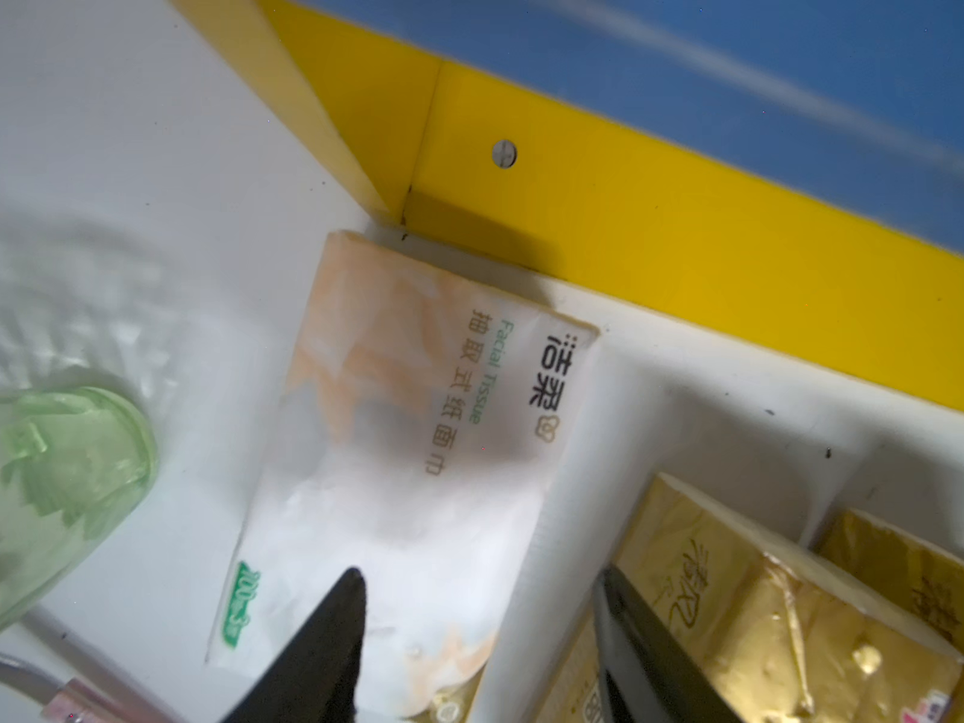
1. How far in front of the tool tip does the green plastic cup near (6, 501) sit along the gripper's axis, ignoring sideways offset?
About 0.6 inches.
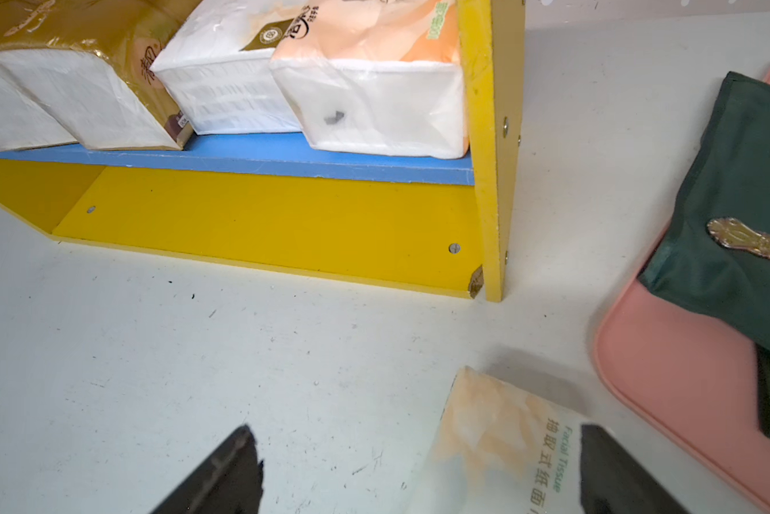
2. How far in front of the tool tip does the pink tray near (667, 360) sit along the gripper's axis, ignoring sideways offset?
About 5.1 inches.
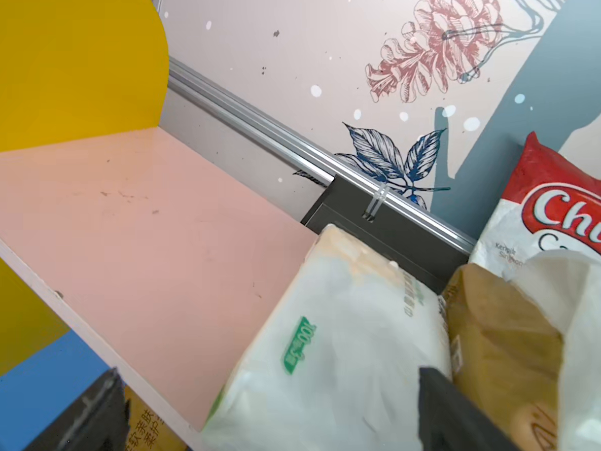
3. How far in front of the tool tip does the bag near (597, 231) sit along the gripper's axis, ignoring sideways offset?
About 9.1 inches.
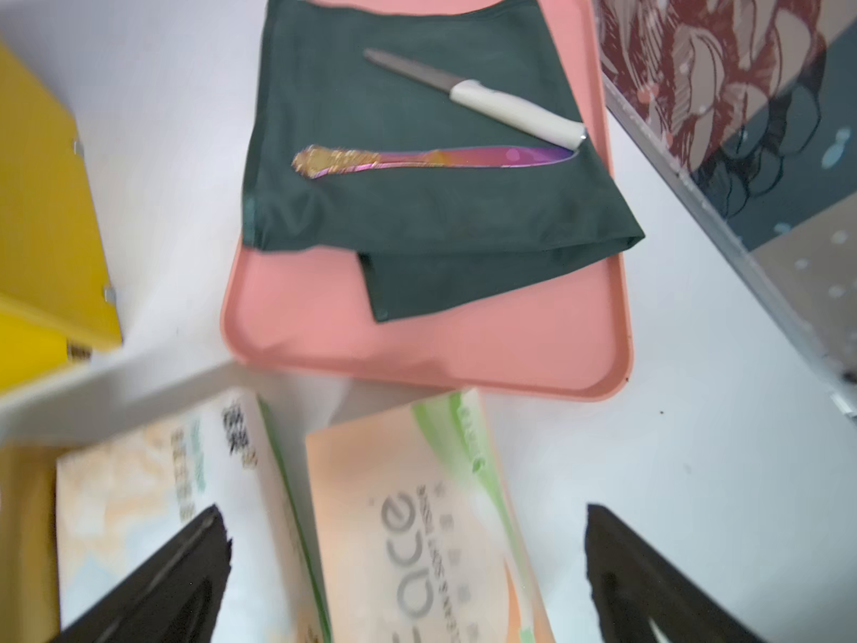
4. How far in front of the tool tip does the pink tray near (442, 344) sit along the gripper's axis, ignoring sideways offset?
About 5.7 inches.
